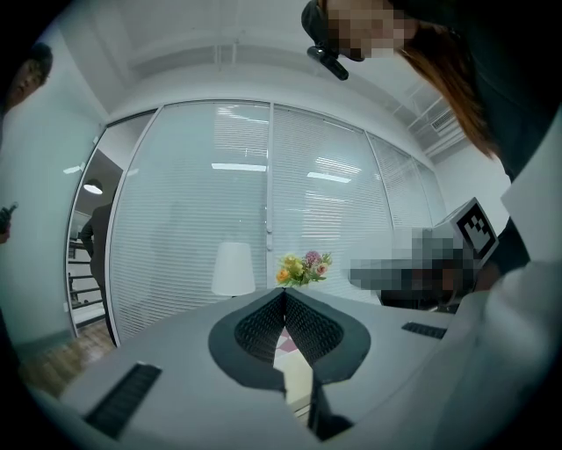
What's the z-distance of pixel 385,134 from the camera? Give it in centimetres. ~136.0 cm.
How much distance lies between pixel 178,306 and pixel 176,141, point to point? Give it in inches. ~44.4 in.
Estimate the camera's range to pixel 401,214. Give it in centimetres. ~106.5 cm.
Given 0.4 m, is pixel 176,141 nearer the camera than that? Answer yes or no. No.
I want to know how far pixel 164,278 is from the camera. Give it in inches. ~22.7 in.
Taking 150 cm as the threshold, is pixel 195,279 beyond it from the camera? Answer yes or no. No.
